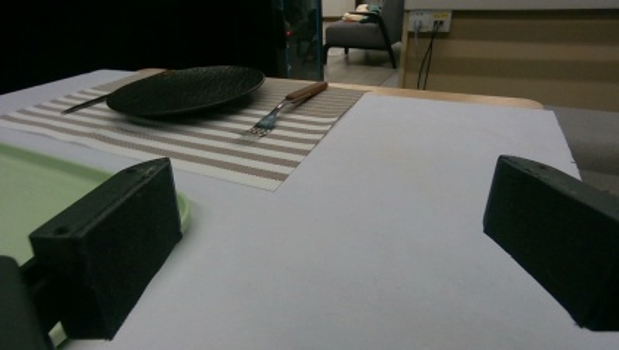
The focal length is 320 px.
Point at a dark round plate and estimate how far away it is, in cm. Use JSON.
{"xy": [186, 89], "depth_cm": 46.6}
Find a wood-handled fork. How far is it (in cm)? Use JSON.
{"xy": [305, 91], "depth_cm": 41.9}
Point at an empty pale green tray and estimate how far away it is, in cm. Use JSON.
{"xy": [29, 197], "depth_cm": 25.5}
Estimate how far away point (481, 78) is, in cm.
138.2
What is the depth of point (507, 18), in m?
1.259
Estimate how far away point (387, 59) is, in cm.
362.9
